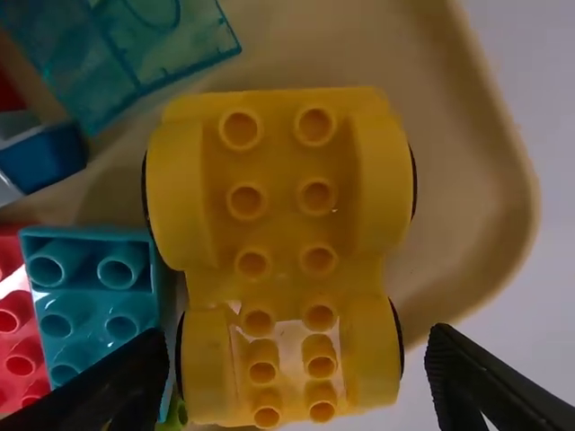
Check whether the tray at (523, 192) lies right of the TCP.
Yep.
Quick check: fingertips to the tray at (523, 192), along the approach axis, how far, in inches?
0.9 inches.
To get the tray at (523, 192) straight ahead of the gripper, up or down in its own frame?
Up.
